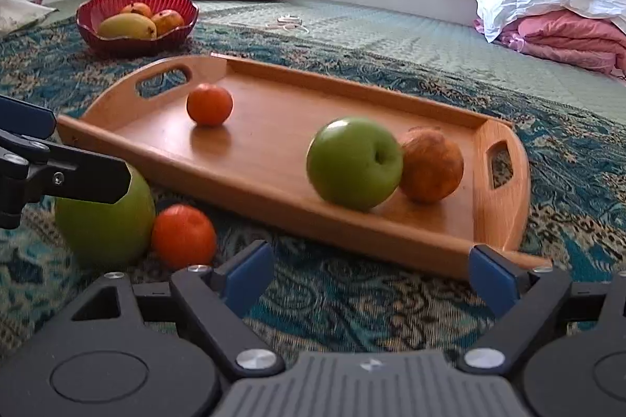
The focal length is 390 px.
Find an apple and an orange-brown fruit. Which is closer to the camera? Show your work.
Apple: pixel (354, 158), depth ≈ 21.9 cm
Orange-brown fruit: pixel (433, 160), depth ≈ 25.4 cm
Compare the depths: 21.9 < 25.4
Closer to the camera: apple
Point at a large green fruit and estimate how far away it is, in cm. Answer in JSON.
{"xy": [107, 236], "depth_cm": 15.1}
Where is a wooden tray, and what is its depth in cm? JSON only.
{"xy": [244, 165], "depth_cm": 27.8}
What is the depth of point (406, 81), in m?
0.548
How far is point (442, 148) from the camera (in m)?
0.258
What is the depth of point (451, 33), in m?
1.349
